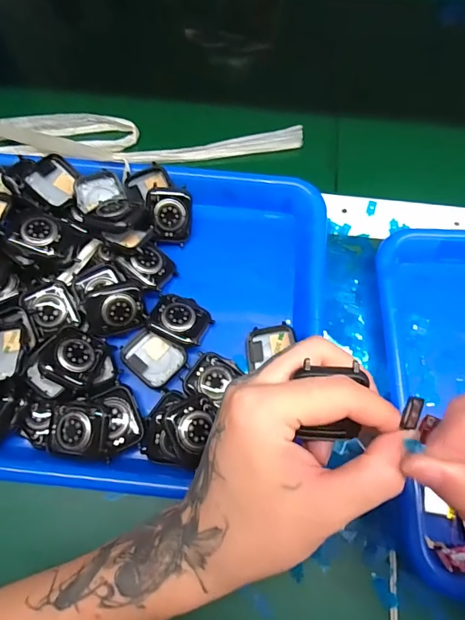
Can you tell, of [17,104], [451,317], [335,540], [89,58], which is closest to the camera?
[335,540]

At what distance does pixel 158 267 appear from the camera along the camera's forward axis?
31.7 centimetres

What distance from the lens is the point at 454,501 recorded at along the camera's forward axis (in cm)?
16.3

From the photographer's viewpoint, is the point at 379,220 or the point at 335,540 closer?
the point at 335,540

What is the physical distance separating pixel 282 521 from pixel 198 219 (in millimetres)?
241

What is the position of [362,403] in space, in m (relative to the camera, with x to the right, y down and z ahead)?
(0.058, 0.041, 0.178)

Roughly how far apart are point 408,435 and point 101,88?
1628 millimetres

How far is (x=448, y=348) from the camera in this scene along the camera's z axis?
0.315 metres

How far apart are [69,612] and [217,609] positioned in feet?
0.344

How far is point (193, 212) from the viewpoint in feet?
1.097

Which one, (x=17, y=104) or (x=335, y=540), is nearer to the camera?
(x=335, y=540)

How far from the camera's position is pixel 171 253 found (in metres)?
0.334

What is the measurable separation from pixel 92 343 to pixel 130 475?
0.096 metres

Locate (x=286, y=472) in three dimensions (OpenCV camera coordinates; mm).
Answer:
(23, 69, 170)

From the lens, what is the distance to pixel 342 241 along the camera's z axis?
0.348 meters

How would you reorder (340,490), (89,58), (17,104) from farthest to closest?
1. (89,58)
2. (17,104)
3. (340,490)

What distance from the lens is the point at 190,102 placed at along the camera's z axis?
1.234 metres

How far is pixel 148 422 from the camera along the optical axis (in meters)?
0.275

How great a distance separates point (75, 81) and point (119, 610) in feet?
5.408

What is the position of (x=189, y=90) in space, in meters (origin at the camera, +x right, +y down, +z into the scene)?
(-0.128, -0.654, 1.198)

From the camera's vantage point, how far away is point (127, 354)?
30.2 cm

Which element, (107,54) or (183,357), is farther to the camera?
(107,54)

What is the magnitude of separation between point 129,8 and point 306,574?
1.672 m
